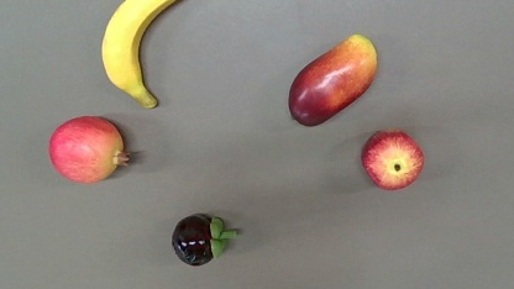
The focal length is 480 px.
width of the apple at x=391, y=159 in scene: 2.7 inches
the yellow banana at x=145, y=26 depth (from camera): 21.3 inches
